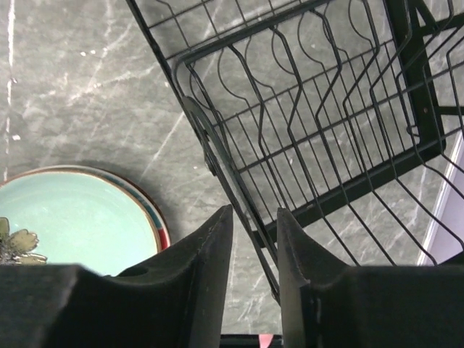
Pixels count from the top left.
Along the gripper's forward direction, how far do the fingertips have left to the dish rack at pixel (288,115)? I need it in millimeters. I'd say 248 mm.
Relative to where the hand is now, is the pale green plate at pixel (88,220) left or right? Left, I think.
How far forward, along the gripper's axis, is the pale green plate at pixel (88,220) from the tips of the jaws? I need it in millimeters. Roughly 105 mm.
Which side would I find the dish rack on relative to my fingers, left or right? From what I can see, right.
